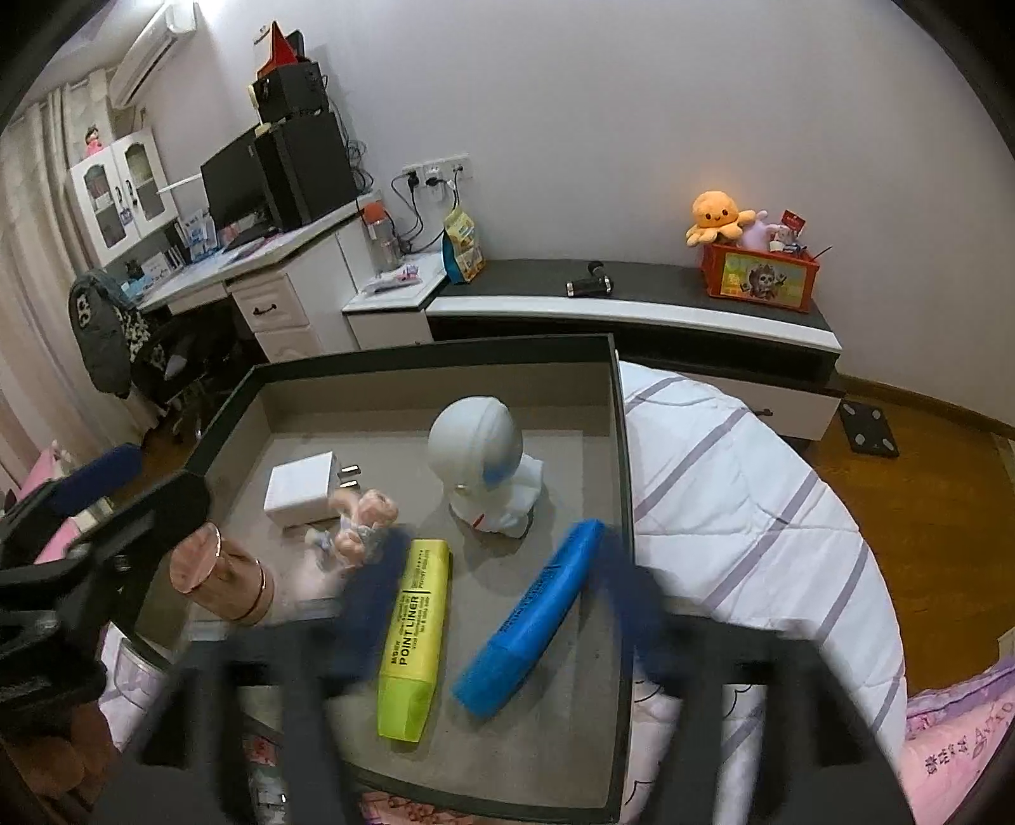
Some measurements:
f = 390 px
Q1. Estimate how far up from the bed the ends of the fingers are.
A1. approx. 6.3 cm

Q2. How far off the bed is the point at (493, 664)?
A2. approx. 2.6 cm

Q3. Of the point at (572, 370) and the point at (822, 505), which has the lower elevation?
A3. the point at (822, 505)

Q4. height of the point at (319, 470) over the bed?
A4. approx. 2.3 cm

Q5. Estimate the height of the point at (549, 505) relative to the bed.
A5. approx. 0.0 cm

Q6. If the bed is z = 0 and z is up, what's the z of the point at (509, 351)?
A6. approx. 4.4 cm

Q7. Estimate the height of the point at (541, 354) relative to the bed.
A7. approx. 4.1 cm

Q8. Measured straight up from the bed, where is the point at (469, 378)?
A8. approx. 2.7 cm

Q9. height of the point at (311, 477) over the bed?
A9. approx. 2.2 cm

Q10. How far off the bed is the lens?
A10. approx. 18.1 cm

